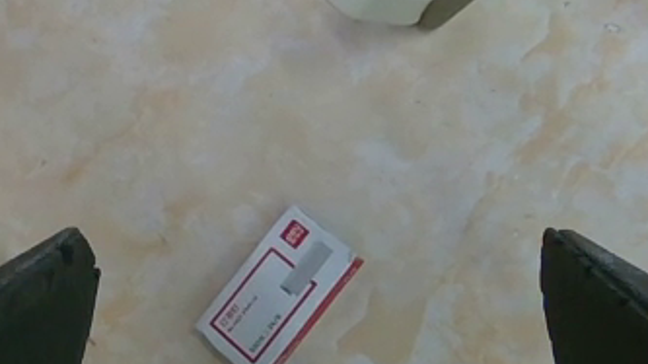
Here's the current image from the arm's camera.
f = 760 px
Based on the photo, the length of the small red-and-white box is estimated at 3 in.
